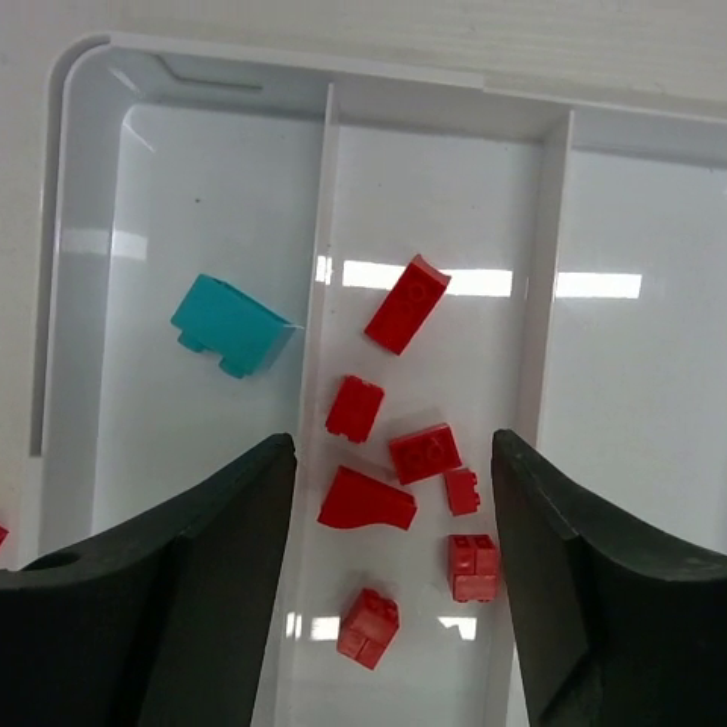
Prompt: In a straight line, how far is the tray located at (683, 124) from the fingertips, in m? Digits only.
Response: 0.149

